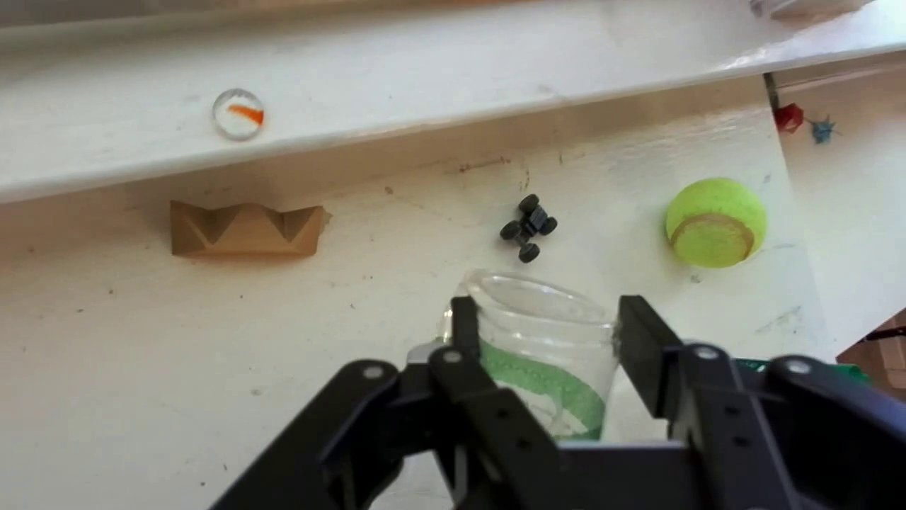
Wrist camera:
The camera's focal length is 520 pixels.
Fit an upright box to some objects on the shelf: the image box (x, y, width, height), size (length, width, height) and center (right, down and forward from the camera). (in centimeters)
1. brown cardboard piece: [170, 201, 156, 55]; [6.5, 2.3, 2.1]; [-9.7, -1.1, 24.8] cm

